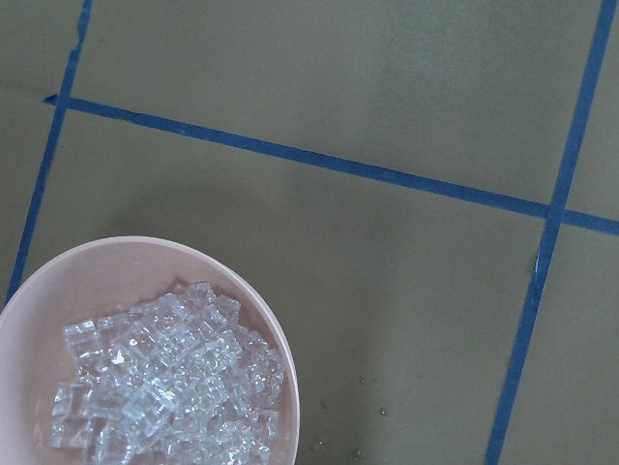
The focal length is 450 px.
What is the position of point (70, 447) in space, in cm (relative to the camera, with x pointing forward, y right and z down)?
(31.1, -16.8, 15.1)

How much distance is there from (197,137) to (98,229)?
114 millimetres

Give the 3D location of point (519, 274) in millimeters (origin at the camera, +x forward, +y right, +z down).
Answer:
(322, 151, 31)

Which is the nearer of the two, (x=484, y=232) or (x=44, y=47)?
(x=484, y=232)

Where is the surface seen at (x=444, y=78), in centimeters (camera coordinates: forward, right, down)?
(33.5, 10.0, -11.4)

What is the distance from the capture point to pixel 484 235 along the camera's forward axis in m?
0.327

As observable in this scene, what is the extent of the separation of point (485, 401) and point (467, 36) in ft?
0.882

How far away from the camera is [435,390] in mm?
328

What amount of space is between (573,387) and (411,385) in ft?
0.367

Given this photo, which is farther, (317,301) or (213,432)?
(317,301)

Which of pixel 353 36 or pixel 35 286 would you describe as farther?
pixel 353 36

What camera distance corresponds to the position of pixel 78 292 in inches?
12.20

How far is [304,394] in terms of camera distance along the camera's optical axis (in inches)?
13.43

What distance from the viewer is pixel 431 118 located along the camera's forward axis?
33.6 cm

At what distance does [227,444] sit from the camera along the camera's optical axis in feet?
0.971

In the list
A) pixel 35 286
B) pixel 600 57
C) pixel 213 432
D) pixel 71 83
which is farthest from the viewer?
pixel 71 83

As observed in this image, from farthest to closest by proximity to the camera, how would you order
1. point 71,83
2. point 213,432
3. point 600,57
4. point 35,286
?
point 71,83
point 600,57
point 213,432
point 35,286

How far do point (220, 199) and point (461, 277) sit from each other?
0.640ft

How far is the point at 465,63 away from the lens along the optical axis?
33.4 cm

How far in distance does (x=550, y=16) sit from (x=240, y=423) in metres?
0.363

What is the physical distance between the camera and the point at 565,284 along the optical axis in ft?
1.043

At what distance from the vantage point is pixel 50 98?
15.07 inches

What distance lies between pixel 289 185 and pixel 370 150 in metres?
0.068
